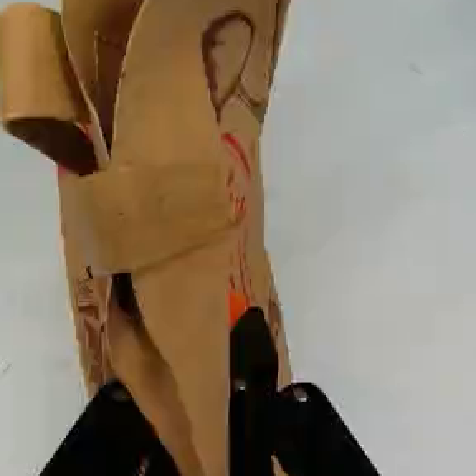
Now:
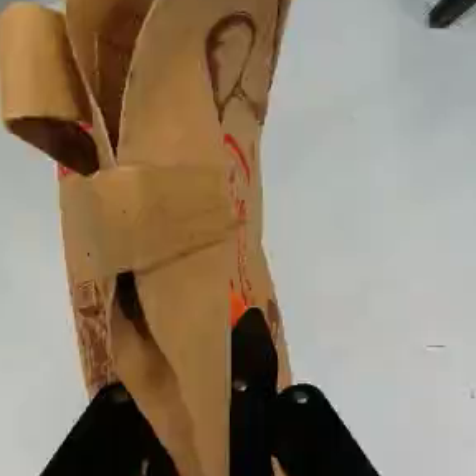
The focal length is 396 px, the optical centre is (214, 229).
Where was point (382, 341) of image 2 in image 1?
[450, 378]
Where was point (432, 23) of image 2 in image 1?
out of view
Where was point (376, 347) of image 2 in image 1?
[441, 388]
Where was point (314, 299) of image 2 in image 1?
[357, 321]
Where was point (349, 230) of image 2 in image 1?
[406, 222]
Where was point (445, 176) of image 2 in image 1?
out of view
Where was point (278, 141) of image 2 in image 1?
[307, 93]
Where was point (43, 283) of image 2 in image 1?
out of view
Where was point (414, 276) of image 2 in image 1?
out of view
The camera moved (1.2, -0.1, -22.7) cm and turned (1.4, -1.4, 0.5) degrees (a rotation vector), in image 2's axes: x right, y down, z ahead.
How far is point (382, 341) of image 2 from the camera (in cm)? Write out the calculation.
Match in image 1: (450, 378)
Lens distortion: small
Without the rotation = (450, 378) rotated by (-1.4, 1.4, -0.5) degrees = (467, 389)
Shift in x = 467 - 382 = 85 px
Pixels from centre = 467 - 214 = 253 px
Depth = (focal length * move right - pixels from centre * move ahead) / shift = (396 * 1.2 - 253 * (-22.7)) / 85 = (475.2 - (-5743.1)) / 85 = 6218.3 / 85 = 73.2 cm
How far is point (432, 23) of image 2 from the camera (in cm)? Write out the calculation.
Match in image 1: out of view, so can't triangulate
Estimated depth ~ 77.0 cm
